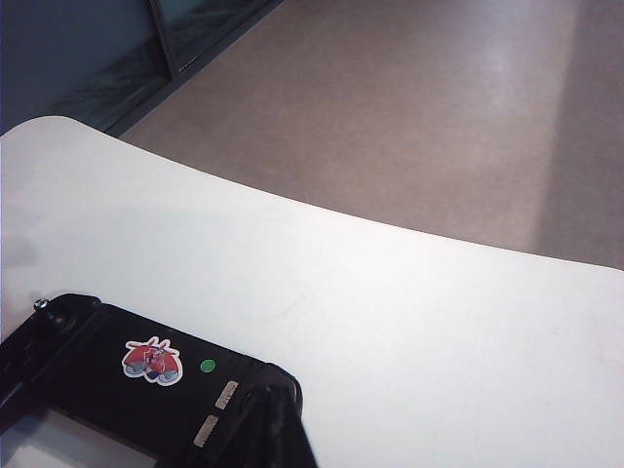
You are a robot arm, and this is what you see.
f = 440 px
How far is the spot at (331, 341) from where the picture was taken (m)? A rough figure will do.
0.4
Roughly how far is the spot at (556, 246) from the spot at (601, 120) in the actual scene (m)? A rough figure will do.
0.8
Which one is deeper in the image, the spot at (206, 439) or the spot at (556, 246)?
spot at (556, 246)
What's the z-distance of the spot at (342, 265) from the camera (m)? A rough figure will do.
0.4
